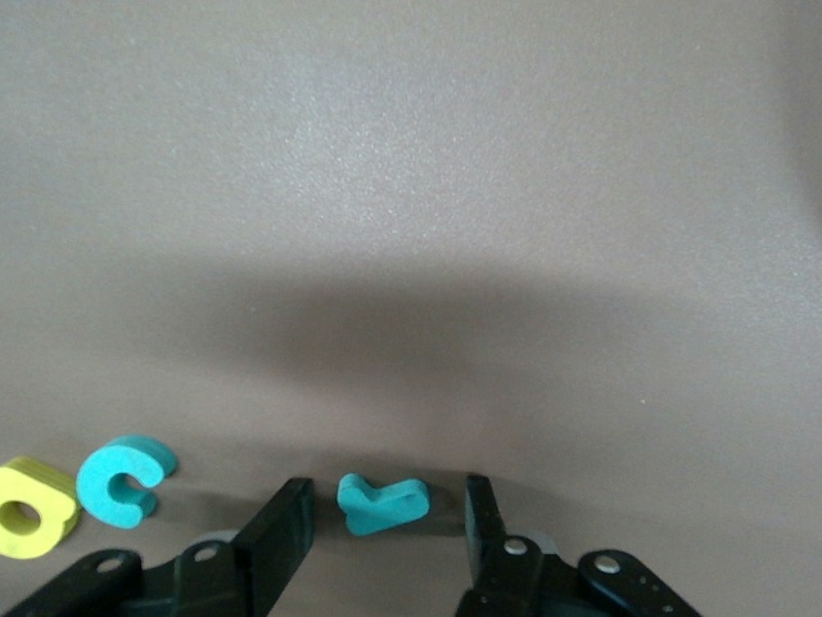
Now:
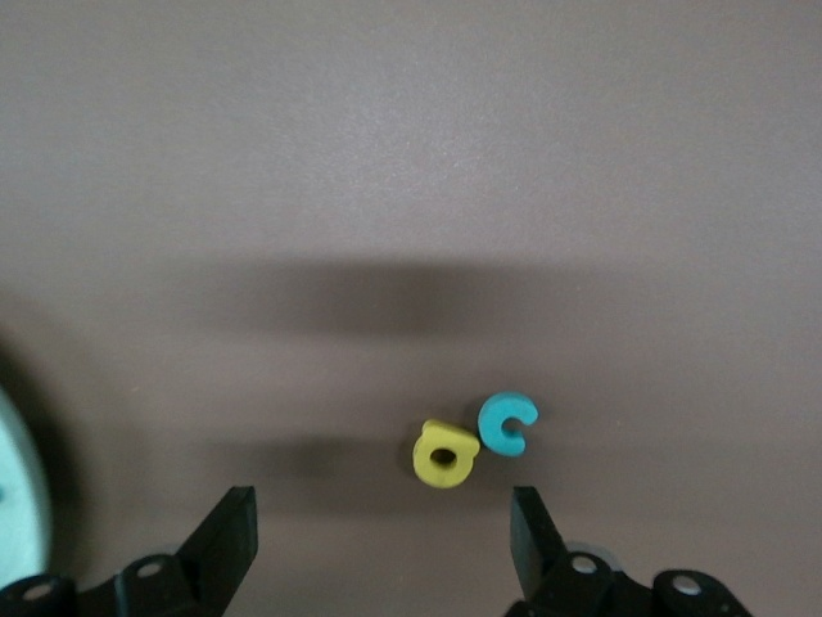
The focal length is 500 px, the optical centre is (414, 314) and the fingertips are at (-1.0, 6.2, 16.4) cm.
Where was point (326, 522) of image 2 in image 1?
out of view
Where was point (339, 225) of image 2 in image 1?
out of view
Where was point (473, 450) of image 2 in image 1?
[65, 511]
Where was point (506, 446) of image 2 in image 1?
[114, 512]
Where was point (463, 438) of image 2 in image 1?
[53, 493]
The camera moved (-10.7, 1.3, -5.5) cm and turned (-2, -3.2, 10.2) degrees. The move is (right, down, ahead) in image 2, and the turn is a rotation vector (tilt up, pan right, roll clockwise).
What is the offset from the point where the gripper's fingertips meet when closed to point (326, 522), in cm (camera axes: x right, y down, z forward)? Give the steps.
In image 1: out of view, so can't triangulate
Depth: about 21.6 cm
Right of the camera = (x - centre x) * depth / focal length = (326 - 414) * 21.6 / 500 = -3.8 cm
Down from the camera = (y - centre y) * depth / focal length = (522 - 314) * 21.6 / 500 = 9.0 cm
Offset = (right, down, depth) - fingertips = (-3.8, 9.0, 21.6) - (-1.0, 6.2, 16.4) = (-2.8, 2.8, 5.2) cm
Between the fingers? no
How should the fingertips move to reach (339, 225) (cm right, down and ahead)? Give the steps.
In image 1: out of view, so can't triangulate
Depth: about 19.3 cm
Right of the camera = (x - centre x) * depth / focal length = (339 - 414) * 19.3 / 500 = -2.9 cm
Down from the camera = (y - centre y) * depth / focal length = (225 - 314) * 19.3 / 500 = -3.4 cm
Offset = (right, down, depth) - fingertips = (-2.9, -3.4, 19.3) - (-1.0, 6.2, 16.4) = (-1.9, -9.6, 2.9) cm
Between the fingers? no
